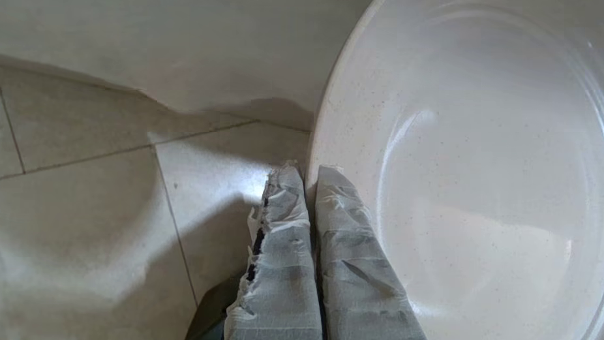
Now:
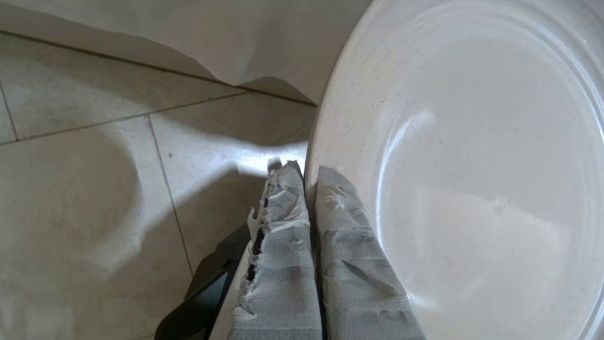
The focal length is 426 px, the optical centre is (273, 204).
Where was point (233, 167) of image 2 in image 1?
[238, 197]
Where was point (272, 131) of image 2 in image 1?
[278, 159]
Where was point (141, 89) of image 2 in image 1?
[147, 120]
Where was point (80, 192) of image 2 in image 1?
[86, 223]
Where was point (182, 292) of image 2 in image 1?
[187, 323]
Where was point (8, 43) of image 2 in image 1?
[16, 77]
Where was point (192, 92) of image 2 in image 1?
[197, 123]
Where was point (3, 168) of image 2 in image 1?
[10, 200]
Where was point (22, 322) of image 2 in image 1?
out of view
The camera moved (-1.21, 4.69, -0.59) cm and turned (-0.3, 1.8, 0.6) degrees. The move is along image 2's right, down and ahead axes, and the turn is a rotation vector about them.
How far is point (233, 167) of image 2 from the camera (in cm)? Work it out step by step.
Match in image 1: (238, 197)
Lens distortion: small
Corrected for the turn = (238, 197) rotated by (0.3, -1.8, -0.6) degrees = (224, 195)
Shift in y = 195 - 167 = 28 px
Pixels from centre = 195 - 204 = -9 px
Depth = (focal length * move down - pixels from centre * move ahead) / shift = (426 * 4.69 - (-9) * (-0.59)) / 28 = (1997.94 - 5.31) / 28 = 1992.63 / 28 = 71.2 cm
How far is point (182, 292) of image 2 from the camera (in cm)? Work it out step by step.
Match in image 1: (187, 323)
Lens distortion: small
Corrected for the turn = (187, 323) rotated by (0.3, -1.8, -0.6) degrees = (174, 322)
Shift in y = 322 - 292 = 30 px
Pixels from centre = 322 - 204 = 118 px
Depth = (focal length * move down - pixels from centre * move ahead) / shift = (426 * 4.69 - 118 * (-0.59)) / 30 = (1997.94 - (-69.62)) / 30 = 2067.56 / 30 = 68.9 cm
